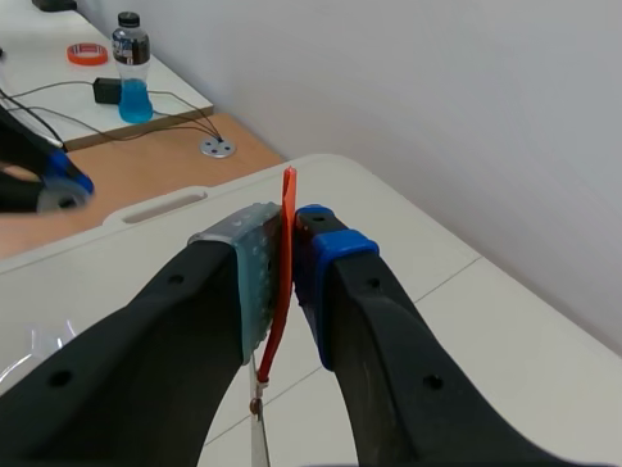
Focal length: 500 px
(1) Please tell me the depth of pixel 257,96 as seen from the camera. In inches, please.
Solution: approx. 40.8 in
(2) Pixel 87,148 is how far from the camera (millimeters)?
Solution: approx. 986 mm
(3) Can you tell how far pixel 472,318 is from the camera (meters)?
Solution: approx. 0.521 m
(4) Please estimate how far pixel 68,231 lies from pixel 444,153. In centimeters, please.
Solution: approx. 60.6 cm
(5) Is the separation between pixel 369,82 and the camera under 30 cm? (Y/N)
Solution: N
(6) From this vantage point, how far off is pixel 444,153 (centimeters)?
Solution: approx. 74.4 cm
